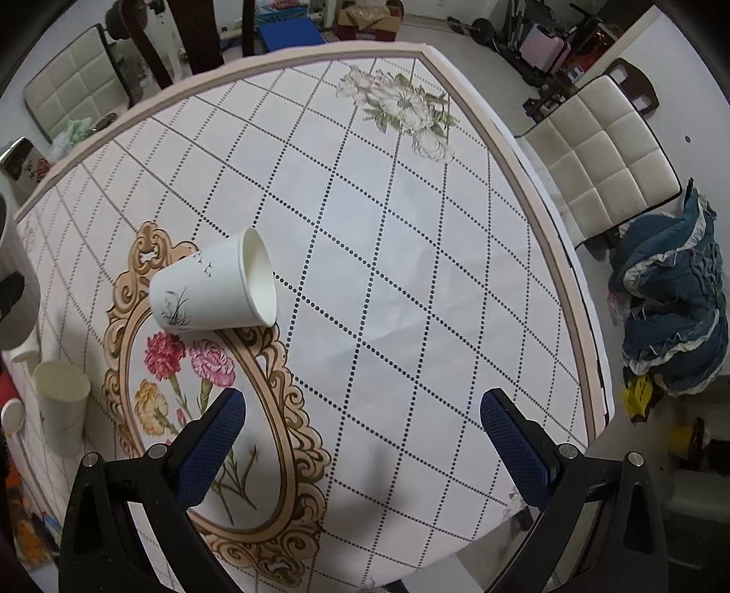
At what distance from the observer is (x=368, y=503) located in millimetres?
211

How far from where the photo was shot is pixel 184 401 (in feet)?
0.651

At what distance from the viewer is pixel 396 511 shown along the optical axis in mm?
213

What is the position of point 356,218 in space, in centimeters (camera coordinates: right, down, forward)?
(-0.6, -8.2, 24.4)

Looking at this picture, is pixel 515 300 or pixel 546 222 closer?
pixel 515 300

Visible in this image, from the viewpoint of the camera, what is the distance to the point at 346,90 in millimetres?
267

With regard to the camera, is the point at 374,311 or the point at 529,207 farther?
the point at 529,207

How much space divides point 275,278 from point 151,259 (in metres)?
0.131

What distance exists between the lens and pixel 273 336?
0.720ft

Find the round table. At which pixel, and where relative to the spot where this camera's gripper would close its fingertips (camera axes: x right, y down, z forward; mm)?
(456, 274), offset (87, -70, 123)

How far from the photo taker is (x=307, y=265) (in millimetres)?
232

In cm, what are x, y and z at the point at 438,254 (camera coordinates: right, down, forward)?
(7.0, -5.1, 25.2)

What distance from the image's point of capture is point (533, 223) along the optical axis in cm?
28.0

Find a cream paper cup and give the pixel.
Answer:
(62, 406)

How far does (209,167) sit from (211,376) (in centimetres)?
20.3

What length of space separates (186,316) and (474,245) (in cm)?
25.9

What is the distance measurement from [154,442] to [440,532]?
296 millimetres

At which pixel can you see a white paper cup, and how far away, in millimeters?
[215, 288], 158 millimeters

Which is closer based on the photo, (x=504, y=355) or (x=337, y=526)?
(x=337, y=526)

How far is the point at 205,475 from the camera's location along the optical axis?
0.071m
